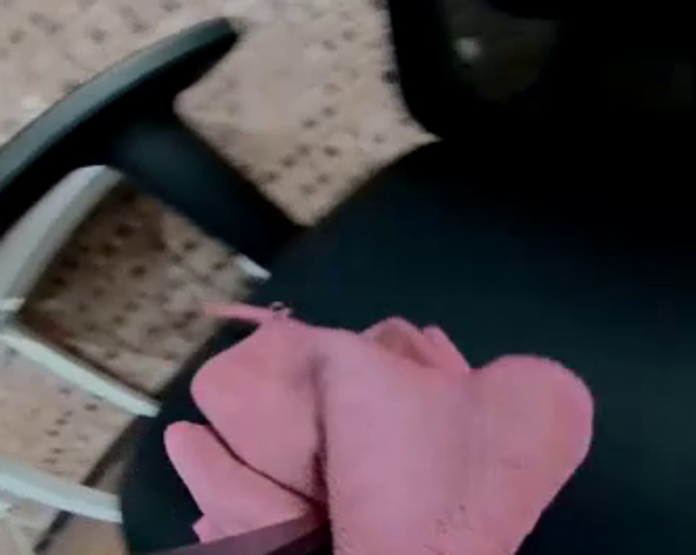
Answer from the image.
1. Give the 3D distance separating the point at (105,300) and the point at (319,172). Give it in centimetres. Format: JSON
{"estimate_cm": 83.9}
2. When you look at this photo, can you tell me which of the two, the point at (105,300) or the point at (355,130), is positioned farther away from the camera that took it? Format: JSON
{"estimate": "point at (355,130)"}
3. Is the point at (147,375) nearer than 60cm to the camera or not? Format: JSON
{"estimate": false}
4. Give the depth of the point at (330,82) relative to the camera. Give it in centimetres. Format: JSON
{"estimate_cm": 102.0}
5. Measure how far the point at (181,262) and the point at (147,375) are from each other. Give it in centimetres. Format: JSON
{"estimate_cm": 48.4}
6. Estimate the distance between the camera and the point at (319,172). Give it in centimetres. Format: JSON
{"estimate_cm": 114.3}
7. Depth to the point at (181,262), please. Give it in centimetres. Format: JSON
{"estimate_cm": 102.7}
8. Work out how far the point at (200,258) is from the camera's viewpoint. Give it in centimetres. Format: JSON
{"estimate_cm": 105.6}
